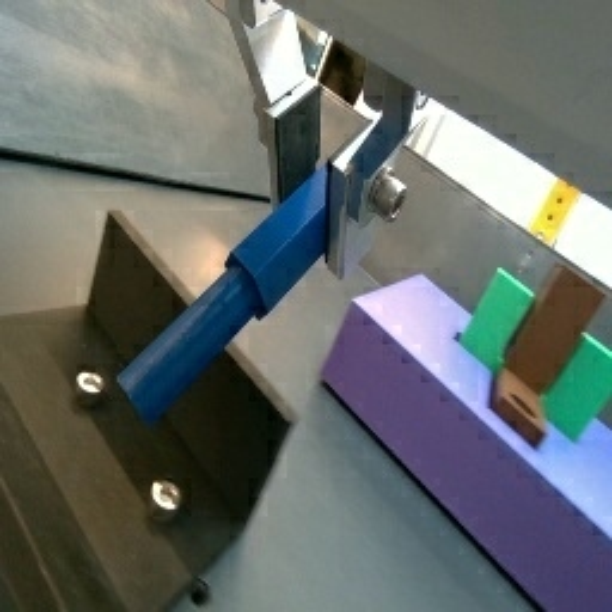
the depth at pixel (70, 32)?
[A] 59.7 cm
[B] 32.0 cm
B
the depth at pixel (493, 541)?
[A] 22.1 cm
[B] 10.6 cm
A
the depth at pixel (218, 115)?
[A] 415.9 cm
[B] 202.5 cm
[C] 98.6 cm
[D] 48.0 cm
D
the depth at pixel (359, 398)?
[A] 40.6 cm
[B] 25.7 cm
B
